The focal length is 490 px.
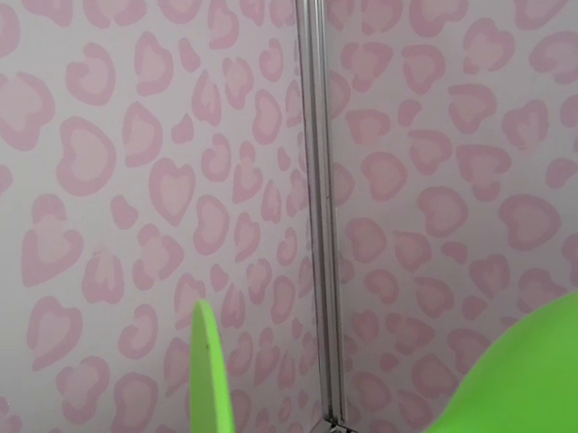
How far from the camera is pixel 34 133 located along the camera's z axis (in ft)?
1.39

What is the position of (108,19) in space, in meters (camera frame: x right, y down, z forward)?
(-0.187, -0.188, 0.484)

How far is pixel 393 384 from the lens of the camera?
854 mm

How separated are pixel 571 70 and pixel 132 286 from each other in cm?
56.8

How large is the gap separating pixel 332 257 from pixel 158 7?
0.47 m

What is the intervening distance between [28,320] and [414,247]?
0.56 meters

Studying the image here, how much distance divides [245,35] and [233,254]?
0.907 feet

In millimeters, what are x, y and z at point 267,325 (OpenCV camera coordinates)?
(-37, 156, 738)

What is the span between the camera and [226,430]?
0.289 ft

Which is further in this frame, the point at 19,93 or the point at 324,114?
the point at 324,114

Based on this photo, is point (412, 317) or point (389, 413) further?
point (389, 413)

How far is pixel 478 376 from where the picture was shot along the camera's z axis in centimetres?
12.7

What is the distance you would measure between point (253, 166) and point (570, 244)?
0.42 metres

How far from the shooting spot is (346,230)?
83.2 cm

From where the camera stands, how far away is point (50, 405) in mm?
444

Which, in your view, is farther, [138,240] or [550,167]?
[550,167]

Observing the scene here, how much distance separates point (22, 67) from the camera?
413 mm

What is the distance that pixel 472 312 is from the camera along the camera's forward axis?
0.76m

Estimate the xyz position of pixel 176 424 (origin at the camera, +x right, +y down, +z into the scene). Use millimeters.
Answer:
(-143, 243, 586)

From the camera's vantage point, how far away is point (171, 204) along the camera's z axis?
565mm

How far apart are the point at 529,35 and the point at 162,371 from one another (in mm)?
590

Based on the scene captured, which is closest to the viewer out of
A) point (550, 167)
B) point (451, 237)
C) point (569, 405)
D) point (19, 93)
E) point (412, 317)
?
point (569, 405)

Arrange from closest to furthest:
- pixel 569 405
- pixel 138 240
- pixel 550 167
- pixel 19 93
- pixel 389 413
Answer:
pixel 569 405
pixel 19 93
pixel 138 240
pixel 550 167
pixel 389 413
